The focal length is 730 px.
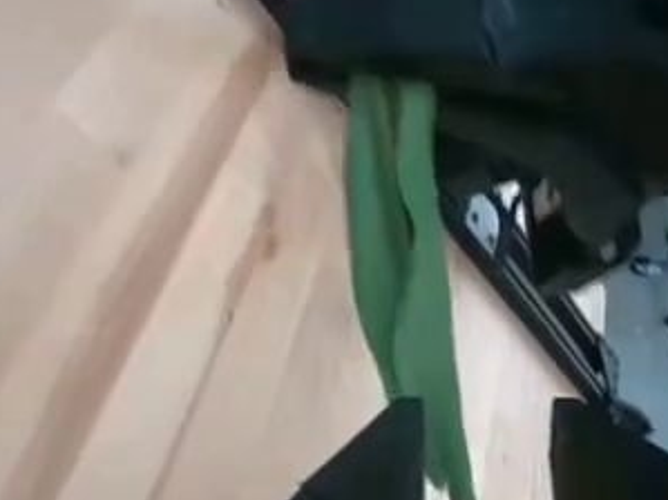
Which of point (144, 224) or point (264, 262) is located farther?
point (264, 262)

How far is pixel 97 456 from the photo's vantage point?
333 millimetres

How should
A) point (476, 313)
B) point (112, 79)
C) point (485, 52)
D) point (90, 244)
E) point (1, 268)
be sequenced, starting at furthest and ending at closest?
point (476, 313)
point (112, 79)
point (90, 244)
point (1, 268)
point (485, 52)

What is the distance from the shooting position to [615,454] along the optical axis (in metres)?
0.079

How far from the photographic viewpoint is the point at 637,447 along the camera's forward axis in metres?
0.081

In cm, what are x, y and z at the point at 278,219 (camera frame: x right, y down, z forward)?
(-3.4, -1.8, 46.6)

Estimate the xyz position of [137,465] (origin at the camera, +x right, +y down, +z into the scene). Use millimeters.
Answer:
(-92, 103, 347)

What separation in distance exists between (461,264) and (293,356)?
9.52 inches

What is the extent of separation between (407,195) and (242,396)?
30.0 cm

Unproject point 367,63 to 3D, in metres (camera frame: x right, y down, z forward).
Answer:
(0.006, -0.031, 0.125)

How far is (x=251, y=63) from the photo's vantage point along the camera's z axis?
0.481 meters

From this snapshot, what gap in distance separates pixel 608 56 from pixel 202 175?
0.331m

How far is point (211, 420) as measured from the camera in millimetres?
387

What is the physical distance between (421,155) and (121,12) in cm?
32.7

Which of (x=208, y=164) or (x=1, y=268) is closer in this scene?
(x=1, y=268)

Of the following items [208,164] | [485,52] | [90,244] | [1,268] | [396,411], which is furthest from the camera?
[208,164]

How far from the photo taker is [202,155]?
429 millimetres

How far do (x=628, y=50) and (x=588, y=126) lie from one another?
2.0 centimetres

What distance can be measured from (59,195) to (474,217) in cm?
37.8

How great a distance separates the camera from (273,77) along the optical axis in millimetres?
496

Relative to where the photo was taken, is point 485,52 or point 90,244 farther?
point 90,244

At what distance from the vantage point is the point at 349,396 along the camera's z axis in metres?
0.479

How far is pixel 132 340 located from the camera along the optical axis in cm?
36.3
